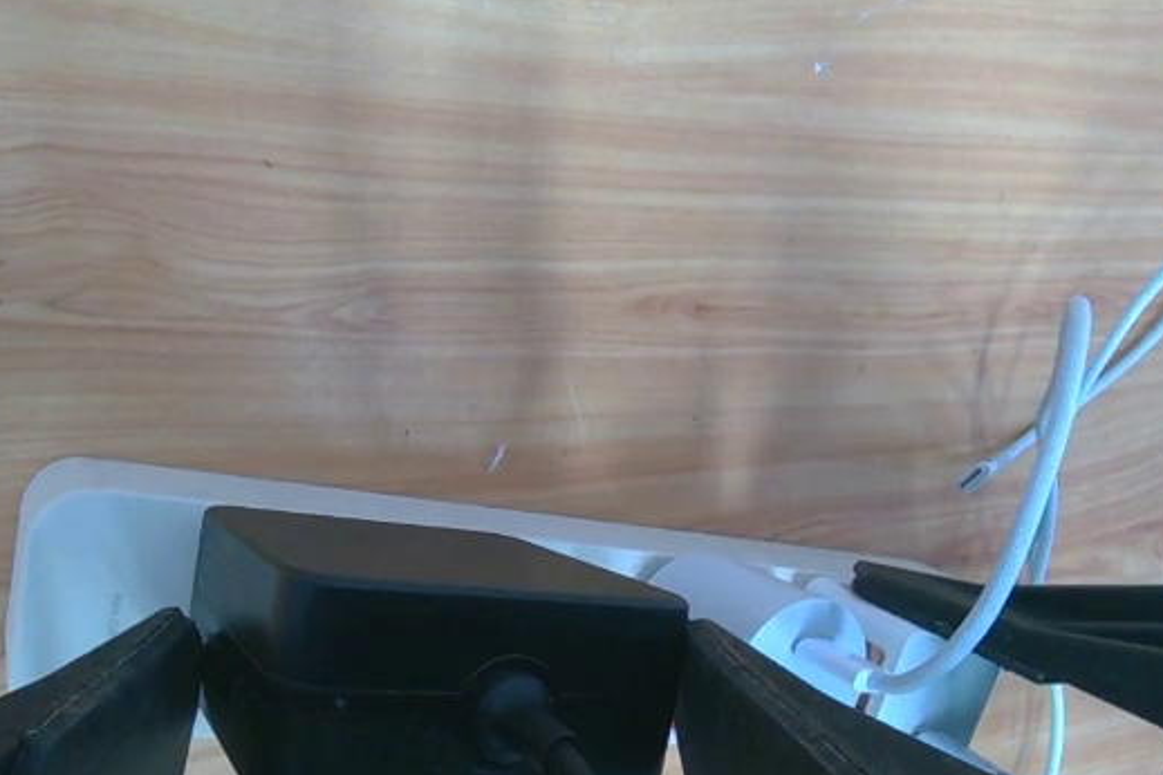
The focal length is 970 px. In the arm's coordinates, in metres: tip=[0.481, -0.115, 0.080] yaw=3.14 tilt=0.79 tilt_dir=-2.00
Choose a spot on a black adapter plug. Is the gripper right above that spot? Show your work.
Black adapter plug: pixel (424, 628)
Spot straight below the gripper: (436, 622)
Offset right in the picture ≈ -0.012 m
Offset up in the picture ≈ 0.007 m
Picture right, in the arm's axes = (cos(yaw), sin(yaw)) = (cos(3.14), sin(3.14)) = (-1.000, 0.002)
Picture up, in the arm's axes = (-sin(yaw), cos(yaw)) = (-0.002, -1.000)
Move = offset right · picture right + offset up · picture up = -0.012 · (-1.000, 0.002) + 0.007 · (-0.002, -1.000) = (0.012, -0.007) m
Goal = tip + move = (0.481, -0.115) + (0.012, -0.007) = (0.493, -0.122) m
Distance to move = √(0.012² + (-0.007)²) = 0.014 m
Lined up (within 0.02 m)? 0.014 < 0.02, so yes
